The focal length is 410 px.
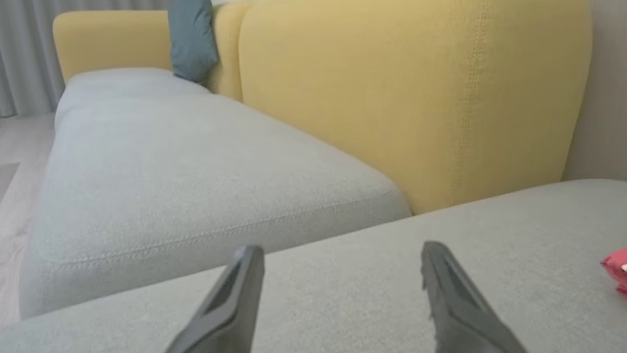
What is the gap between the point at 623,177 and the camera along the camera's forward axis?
68.8 centimetres

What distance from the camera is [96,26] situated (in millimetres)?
2490

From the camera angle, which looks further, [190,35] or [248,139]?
[190,35]

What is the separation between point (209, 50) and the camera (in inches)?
67.42

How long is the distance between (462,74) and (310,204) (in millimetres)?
299

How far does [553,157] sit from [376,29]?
403 millimetres

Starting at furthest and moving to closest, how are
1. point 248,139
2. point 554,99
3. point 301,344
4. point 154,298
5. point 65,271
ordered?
point 248,139 → point 554,99 → point 65,271 → point 154,298 → point 301,344

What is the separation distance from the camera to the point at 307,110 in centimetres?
106.5

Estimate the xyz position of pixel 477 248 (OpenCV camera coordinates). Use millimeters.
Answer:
(158, 69, 375)

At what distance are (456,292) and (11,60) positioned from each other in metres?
3.800

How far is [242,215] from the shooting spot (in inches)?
22.01

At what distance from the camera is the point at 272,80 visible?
1277 mm

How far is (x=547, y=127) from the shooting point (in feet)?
2.226

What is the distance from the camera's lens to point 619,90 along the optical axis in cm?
68.1

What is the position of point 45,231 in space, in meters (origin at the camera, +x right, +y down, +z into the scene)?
(-0.344, 0.071, 0.531)

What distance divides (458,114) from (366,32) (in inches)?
10.97

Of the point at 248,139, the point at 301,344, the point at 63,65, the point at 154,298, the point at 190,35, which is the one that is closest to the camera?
the point at 301,344

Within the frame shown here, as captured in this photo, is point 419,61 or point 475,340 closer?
point 475,340

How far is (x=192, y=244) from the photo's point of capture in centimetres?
52.0

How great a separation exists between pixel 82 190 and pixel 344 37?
574 mm

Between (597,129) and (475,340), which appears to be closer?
(475,340)

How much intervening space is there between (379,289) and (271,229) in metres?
0.269

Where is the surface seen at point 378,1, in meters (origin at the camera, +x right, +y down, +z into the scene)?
(0.123, -0.325, 0.784)
